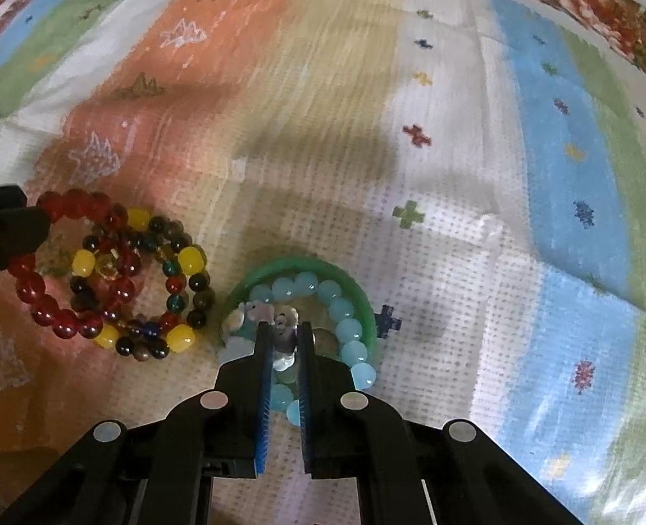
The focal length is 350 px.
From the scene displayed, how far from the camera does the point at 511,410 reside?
0.150m

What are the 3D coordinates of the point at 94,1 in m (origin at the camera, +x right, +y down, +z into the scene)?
(-0.238, -0.283, 0.230)

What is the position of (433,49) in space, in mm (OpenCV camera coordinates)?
(93, -169, 231)

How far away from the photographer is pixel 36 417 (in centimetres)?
12.2

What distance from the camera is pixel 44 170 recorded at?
0.163 meters

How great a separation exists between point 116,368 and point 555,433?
241 mm

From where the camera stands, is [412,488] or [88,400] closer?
[412,488]

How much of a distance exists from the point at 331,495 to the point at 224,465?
9.7 cm

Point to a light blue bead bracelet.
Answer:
(336, 307)

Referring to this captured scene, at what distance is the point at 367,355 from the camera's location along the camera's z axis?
145mm

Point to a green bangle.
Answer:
(346, 282)

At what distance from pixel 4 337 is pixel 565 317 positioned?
1.051ft

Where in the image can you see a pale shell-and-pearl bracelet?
(283,329)

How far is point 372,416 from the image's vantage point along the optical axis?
7.4 centimetres

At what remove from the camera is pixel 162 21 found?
21.8 centimetres

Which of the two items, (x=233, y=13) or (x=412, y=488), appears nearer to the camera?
(x=412, y=488)

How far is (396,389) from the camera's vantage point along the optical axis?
15.0cm

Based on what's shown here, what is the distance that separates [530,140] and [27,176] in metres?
0.350

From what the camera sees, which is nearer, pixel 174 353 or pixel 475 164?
pixel 174 353

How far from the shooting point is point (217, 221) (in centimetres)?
17.0
